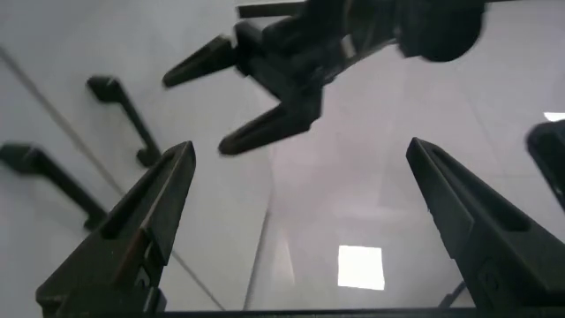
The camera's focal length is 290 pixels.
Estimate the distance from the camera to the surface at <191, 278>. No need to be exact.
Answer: Around 0.43 m
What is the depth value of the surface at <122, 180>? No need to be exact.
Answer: Around 0.29 m
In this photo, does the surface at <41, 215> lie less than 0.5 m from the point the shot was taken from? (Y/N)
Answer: Y
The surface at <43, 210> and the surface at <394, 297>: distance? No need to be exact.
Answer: Around 0.73 m
